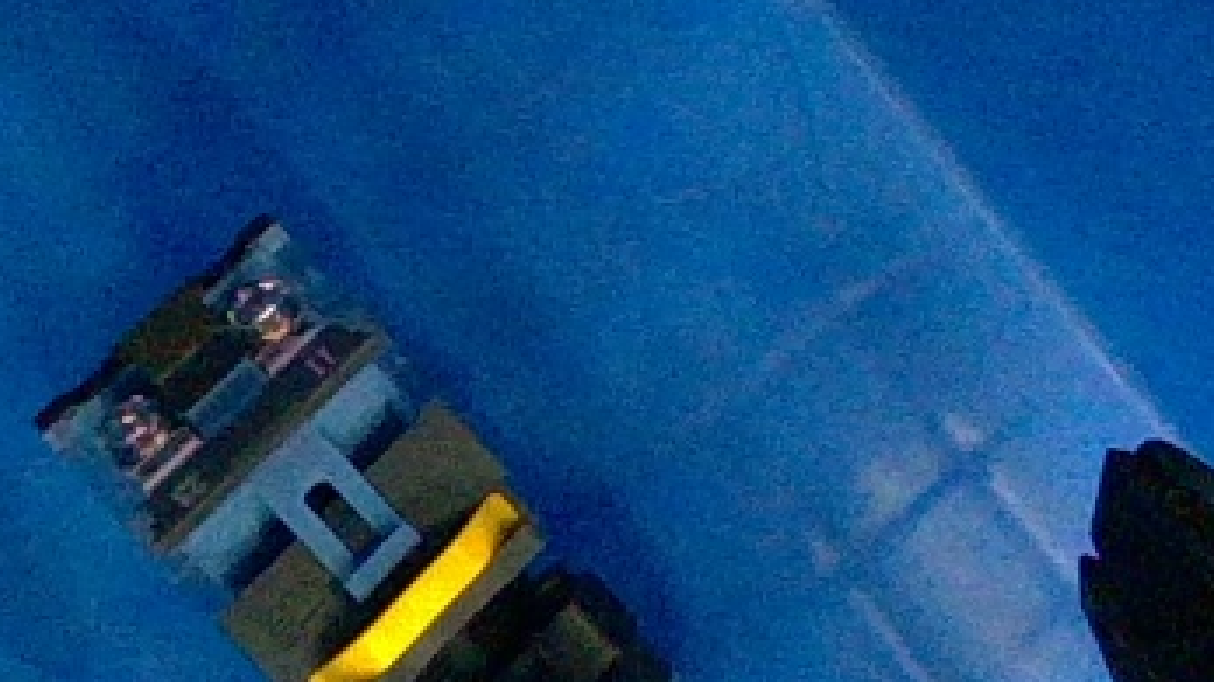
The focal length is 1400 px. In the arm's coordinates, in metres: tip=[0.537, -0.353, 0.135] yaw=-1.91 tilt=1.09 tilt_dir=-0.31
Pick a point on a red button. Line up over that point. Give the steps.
Red button: pixel (439, 655)
Going straight down, the gripper lands at: (499, 647)
Gap right in the image ≈ -0.007 m
Gap up in the image ≈ -0.001 m
Image right, in the arm's axes = (cos(yaw), sin(yaw)) = (cos(-1.91), sin(-1.91)) = (-0.333, -0.943)
Image up, in the arm's axes = (-sin(yaw), cos(yaw)) = (0.943, -0.333)
Move = gap right × image right + gap up × image up = -0.007 × (-0.333, -0.943) + (-0.001) × (0.943, -0.333) = (0.001, 0.007) m
Target = tip + move = (0.537, -0.353) + (0.001, 0.007) = (0.538, -0.346) m
Distance to move = √(0.001² + 0.007²) = 0.007 m
Lined up already (within 0.02 m)? 0.007 < 0.02, so yes
